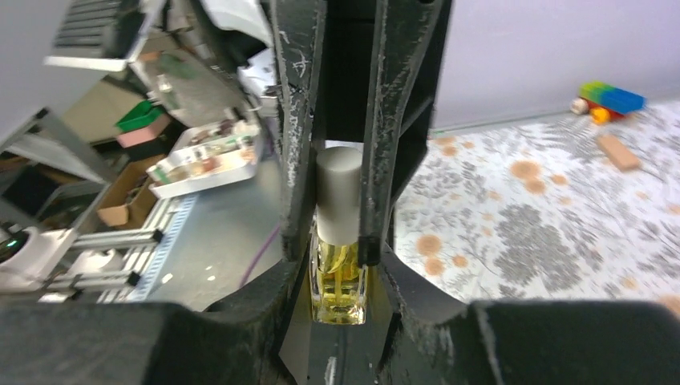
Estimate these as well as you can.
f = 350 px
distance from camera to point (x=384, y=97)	97 millimetres
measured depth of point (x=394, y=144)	94 millimetres
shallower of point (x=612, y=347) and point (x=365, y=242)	point (x=612, y=347)
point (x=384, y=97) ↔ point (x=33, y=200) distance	2856 millimetres
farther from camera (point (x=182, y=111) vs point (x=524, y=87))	point (x=182, y=111)
